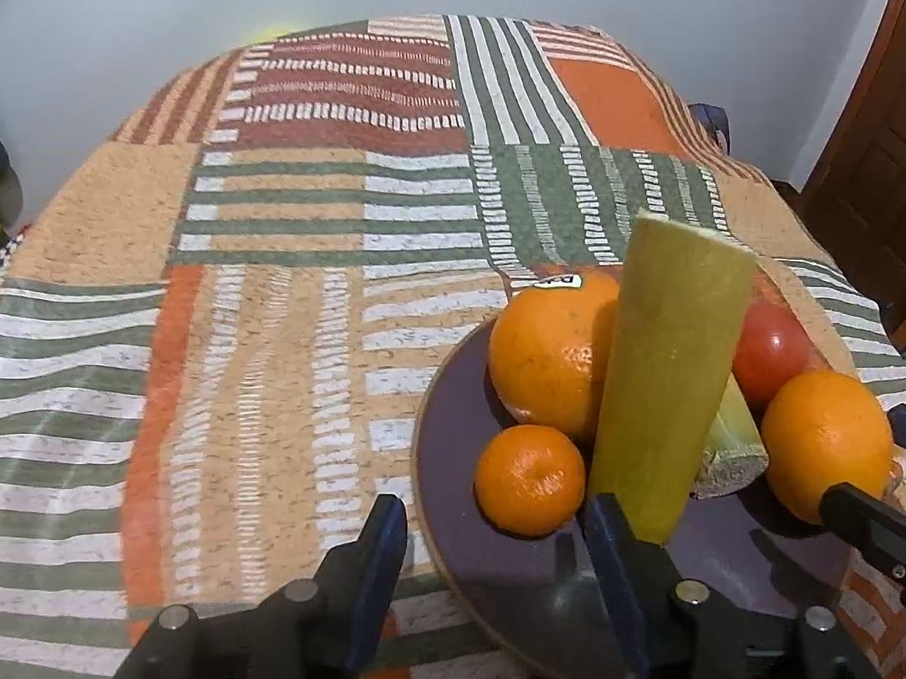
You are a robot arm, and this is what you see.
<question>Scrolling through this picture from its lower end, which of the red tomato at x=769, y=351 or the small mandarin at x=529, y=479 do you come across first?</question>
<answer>the small mandarin</answer>
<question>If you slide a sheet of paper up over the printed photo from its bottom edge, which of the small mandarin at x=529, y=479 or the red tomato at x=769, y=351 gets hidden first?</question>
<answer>the small mandarin</answer>
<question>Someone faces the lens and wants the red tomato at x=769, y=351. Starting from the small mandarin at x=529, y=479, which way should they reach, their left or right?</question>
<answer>left</answer>
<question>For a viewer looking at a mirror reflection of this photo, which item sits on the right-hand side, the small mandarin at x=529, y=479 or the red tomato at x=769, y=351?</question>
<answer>the small mandarin</answer>
